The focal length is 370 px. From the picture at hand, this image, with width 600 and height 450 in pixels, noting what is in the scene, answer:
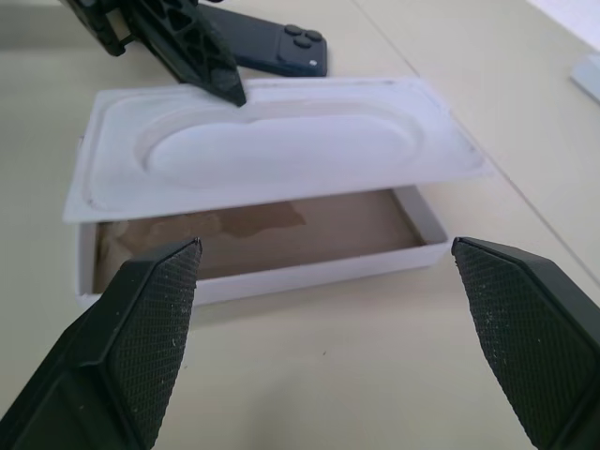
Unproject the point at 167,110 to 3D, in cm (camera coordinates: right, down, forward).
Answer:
(-6.1, -5.5, 17.7)

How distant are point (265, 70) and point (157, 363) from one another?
0.978 ft

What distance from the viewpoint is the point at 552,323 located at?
0.207ft

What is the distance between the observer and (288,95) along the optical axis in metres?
0.19

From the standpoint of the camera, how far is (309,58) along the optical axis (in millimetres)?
332

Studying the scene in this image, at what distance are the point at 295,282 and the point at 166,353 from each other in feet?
0.37

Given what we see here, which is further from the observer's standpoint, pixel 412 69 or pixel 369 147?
pixel 412 69

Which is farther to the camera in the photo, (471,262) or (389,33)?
(389,33)

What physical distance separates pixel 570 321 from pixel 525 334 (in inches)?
0.44

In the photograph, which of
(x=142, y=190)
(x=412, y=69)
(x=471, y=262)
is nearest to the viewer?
(x=471, y=262)

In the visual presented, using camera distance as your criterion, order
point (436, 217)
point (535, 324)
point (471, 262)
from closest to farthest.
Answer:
point (535, 324) → point (471, 262) → point (436, 217)

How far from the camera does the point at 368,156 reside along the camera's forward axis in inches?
6.91

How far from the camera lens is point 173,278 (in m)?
0.08

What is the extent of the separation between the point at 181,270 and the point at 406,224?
175 millimetres

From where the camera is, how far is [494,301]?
8.2 centimetres

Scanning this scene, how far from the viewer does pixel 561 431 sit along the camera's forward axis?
0.201 feet

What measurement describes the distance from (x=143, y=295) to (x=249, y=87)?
6.02 inches

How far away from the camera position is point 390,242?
0.22 metres

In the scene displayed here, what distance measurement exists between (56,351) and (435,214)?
8.43 inches

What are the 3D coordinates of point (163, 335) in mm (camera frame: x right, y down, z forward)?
(-26, 22, 74)

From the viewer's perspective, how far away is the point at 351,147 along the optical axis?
17.8 cm

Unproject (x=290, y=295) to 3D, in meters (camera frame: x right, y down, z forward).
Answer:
(-0.003, 0.037, 0.192)
